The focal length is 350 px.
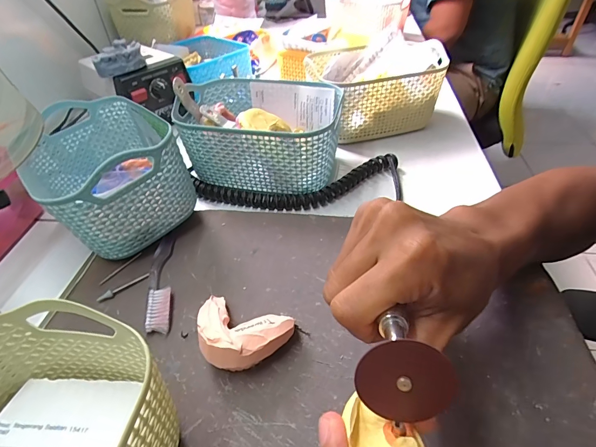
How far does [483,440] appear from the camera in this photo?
204mm

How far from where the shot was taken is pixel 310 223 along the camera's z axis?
0.345 metres

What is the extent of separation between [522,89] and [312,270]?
1.102 meters

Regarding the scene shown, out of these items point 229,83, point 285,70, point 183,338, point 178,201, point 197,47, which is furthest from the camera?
point 197,47

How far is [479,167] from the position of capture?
1.328 ft

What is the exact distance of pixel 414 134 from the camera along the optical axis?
1.518 feet

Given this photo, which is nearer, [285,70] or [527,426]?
[527,426]

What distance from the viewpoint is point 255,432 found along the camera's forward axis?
212mm

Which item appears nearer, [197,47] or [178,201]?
[178,201]

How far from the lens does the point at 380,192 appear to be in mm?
389

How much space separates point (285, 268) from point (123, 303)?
135mm

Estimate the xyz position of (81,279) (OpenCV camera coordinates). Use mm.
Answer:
(-188, 48, 306)

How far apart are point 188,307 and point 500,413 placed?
0.737ft

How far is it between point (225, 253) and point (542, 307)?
10.25 inches

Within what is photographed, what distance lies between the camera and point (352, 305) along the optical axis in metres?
0.163

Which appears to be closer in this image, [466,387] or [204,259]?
[466,387]

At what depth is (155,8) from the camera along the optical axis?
1.923 ft

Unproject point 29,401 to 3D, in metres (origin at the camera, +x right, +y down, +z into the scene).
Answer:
(-0.150, 0.100, 0.197)

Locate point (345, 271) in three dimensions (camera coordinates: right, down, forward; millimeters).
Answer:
(24, 25, 181)

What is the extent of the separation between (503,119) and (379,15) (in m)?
0.613

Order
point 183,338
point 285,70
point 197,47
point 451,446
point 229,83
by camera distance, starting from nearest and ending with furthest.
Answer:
point 451,446 → point 183,338 → point 229,83 → point 285,70 → point 197,47

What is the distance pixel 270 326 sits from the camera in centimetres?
23.5

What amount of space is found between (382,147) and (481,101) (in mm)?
893
